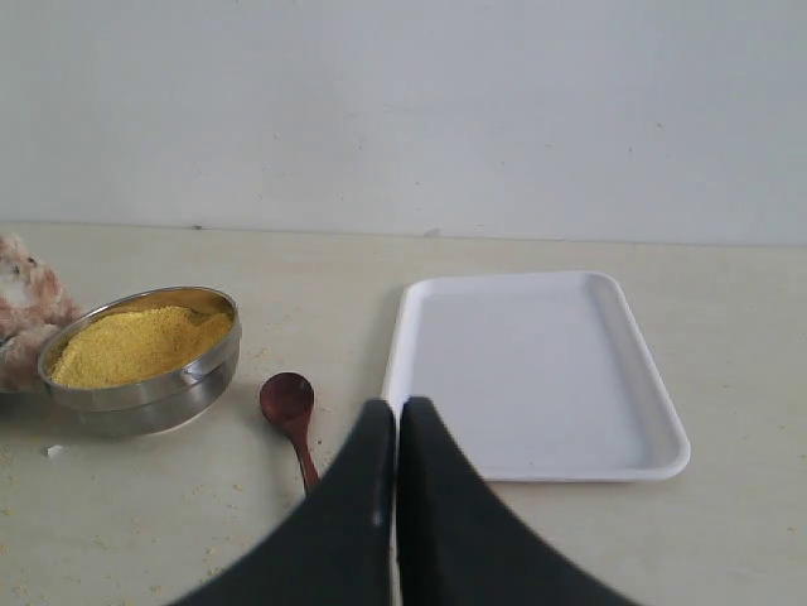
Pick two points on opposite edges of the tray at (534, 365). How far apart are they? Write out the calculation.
Physical size ≈ 19.7 cm
Opposite edges: (386, 376), (660, 376)
Size in the image = 660 − 386 = 274 px
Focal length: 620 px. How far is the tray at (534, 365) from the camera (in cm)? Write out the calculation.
Distance = focal length × physical size / size in the image = 620 × 19.7 / 274 = 44.6 cm
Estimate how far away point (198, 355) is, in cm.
42.3
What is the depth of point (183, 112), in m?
0.732
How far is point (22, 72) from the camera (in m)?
0.767
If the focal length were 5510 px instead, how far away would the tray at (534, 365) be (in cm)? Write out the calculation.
Distance = focal length × physical size / size in the image = 5510 × 19.7 / 274 = 396.2 cm
